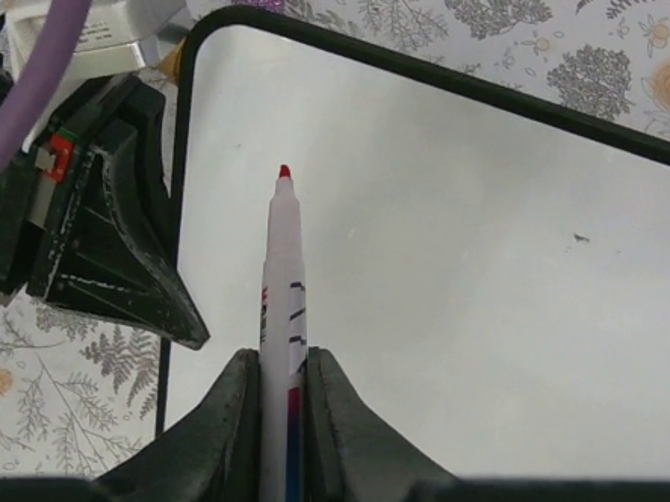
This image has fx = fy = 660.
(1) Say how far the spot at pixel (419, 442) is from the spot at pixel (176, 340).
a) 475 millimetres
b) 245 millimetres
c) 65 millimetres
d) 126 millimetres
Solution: d
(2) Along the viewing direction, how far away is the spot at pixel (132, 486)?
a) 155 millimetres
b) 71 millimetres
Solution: b
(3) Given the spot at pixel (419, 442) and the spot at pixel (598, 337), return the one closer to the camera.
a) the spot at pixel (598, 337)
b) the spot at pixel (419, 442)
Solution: a
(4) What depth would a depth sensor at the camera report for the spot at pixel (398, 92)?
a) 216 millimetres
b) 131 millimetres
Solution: a
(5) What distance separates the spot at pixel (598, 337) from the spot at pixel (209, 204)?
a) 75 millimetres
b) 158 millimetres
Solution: b
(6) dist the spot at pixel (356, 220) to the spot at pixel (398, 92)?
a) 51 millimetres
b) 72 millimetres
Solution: a
